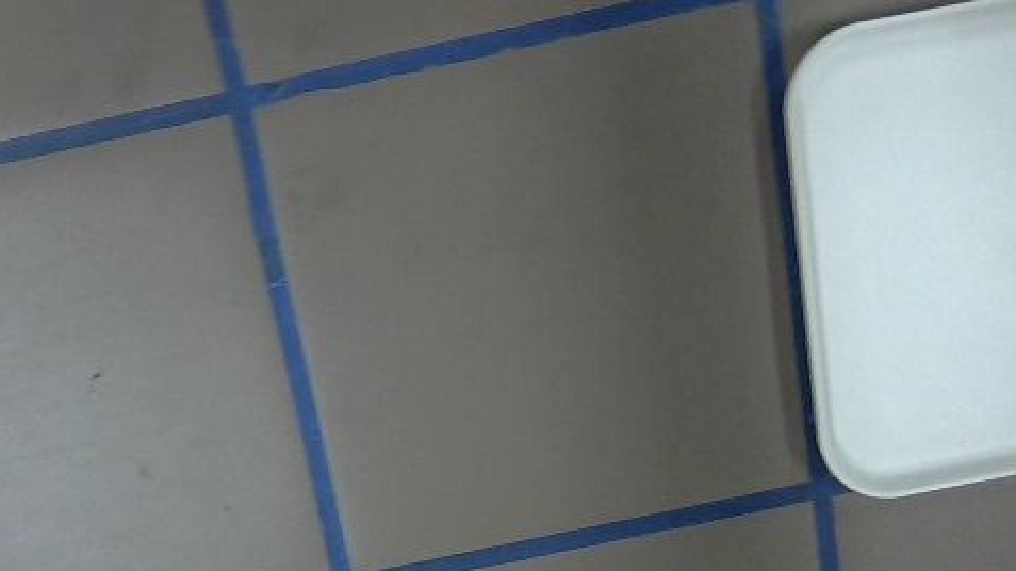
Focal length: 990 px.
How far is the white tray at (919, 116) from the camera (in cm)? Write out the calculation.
True size ≈ 22.6 cm
Edges: (920, 13), (920, 491)
Size in pixels = 491 − 13 = 478 px
Depth = focal length × true size / size in pixels = 990 × 22.6 / 478 = 46.8 cm
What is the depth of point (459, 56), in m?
0.445
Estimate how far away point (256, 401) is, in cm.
47.7
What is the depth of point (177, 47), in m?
0.442
